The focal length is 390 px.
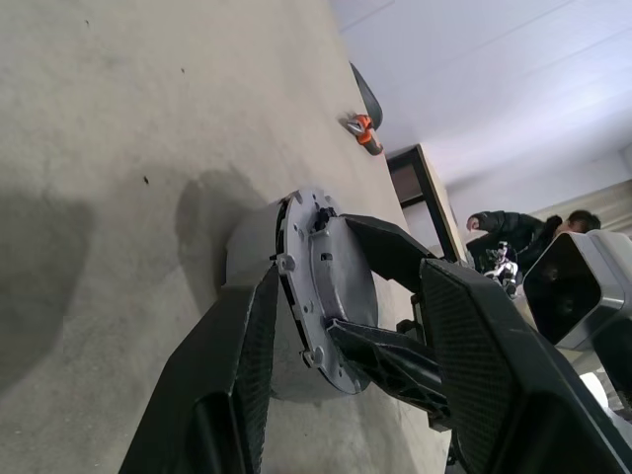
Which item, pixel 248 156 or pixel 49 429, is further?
pixel 248 156

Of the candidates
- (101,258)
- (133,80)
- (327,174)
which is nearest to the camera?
(101,258)

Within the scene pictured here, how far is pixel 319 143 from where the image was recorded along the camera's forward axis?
0.330 m

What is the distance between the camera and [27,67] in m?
0.103

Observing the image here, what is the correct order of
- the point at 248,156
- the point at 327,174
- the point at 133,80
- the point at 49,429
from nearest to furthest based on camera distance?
the point at 49,429 < the point at 133,80 < the point at 248,156 < the point at 327,174

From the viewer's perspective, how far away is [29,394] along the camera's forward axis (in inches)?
3.14

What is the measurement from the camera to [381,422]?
256 mm

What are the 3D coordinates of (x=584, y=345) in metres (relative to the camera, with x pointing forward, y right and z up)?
(0.162, 0.114, -0.045)

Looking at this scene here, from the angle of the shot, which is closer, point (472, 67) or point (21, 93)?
point (21, 93)

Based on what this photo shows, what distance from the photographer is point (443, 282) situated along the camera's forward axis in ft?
0.300

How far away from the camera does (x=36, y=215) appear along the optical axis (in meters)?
0.093

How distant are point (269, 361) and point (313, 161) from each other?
0.729ft

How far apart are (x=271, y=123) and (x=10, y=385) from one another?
0.202 m

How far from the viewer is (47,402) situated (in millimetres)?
82

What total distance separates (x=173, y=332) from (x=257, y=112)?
0.513 ft

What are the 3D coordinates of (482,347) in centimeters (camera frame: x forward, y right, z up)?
(7.0, 3.0, -1.9)

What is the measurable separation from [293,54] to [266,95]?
0.385 feet

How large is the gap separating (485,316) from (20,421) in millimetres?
94

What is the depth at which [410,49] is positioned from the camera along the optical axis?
2.953ft

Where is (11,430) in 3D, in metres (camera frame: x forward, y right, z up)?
(0.075, -0.061, -0.038)

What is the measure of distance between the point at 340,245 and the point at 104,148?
100 mm

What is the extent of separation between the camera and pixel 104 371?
96 mm
